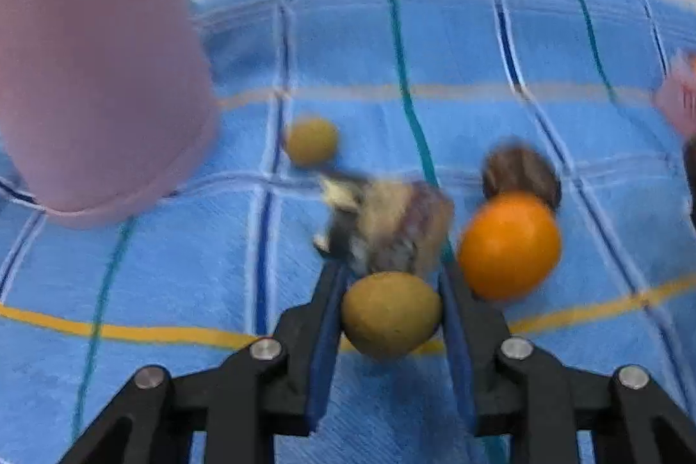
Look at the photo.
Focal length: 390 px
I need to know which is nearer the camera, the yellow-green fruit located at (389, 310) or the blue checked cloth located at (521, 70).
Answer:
the yellow-green fruit
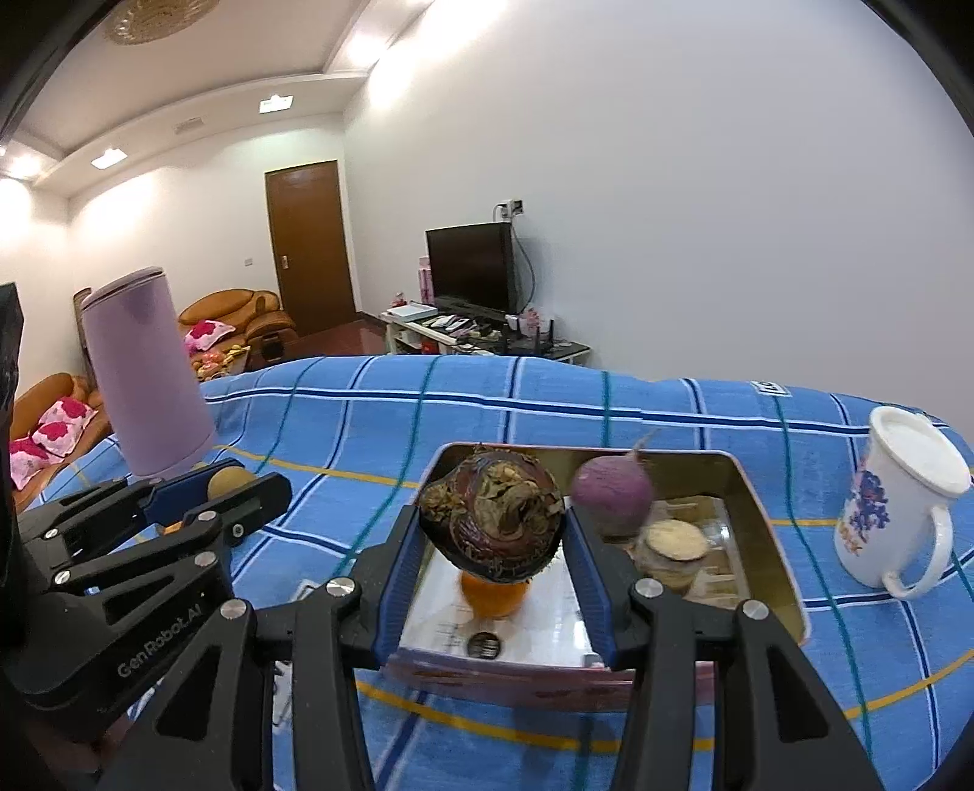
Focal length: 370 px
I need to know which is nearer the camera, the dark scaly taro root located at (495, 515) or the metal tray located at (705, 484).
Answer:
the dark scaly taro root
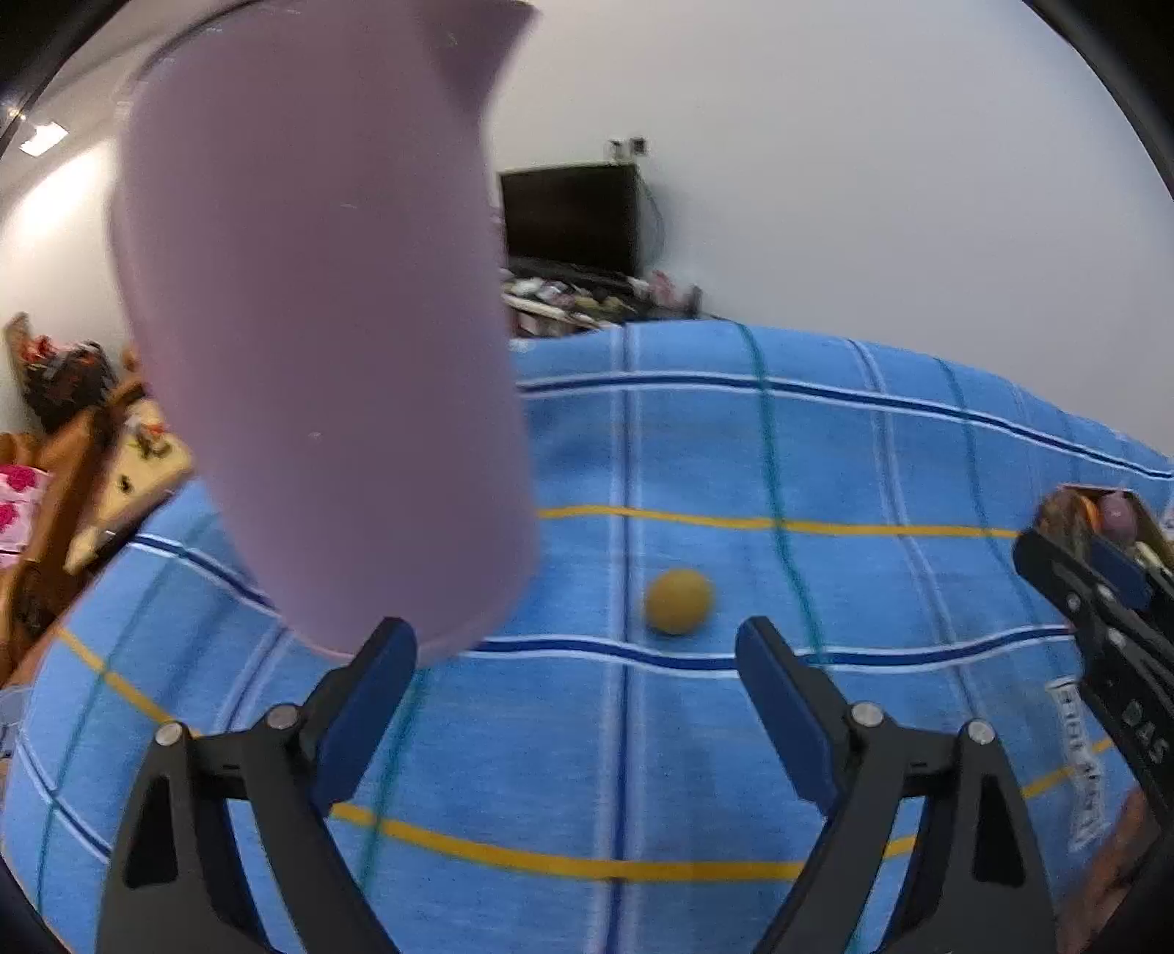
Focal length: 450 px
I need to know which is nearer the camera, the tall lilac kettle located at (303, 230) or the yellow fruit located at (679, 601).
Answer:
the tall lilac kettle
